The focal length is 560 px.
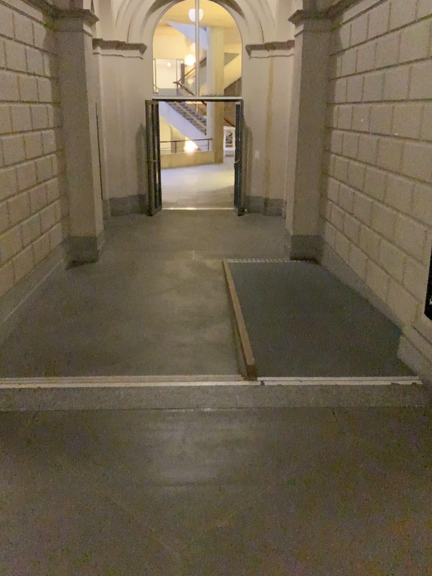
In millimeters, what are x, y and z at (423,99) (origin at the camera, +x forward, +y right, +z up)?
(3950, 1469, 1333)

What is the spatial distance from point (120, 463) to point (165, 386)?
749 mm

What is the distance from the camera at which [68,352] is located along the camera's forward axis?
15.3 feet

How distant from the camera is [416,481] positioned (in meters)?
2.50

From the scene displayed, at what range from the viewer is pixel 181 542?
2.14m

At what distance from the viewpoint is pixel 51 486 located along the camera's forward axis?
8.03 ft

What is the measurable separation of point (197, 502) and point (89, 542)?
46 centimetres

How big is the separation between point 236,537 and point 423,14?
3613 millimetres

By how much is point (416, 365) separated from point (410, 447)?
889 mm

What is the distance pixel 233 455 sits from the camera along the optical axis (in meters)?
2.69

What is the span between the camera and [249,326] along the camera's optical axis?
4429 millimetres

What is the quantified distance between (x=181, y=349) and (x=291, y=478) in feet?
7.66

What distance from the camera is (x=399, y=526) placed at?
7.33 feet

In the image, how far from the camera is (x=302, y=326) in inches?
178

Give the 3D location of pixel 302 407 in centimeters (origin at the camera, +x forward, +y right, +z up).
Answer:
(312, 48, -66)

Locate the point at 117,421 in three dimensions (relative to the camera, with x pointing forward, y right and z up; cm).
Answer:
(297, -52, -70)

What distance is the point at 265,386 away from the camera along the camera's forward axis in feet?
11.0

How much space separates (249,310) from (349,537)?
2.82 metres
